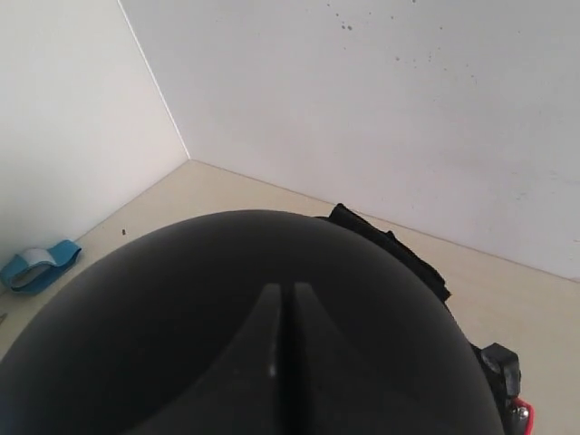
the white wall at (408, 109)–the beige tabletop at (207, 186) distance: 448 mm
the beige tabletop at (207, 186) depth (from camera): 867 mm
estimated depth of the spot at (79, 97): 733 mm
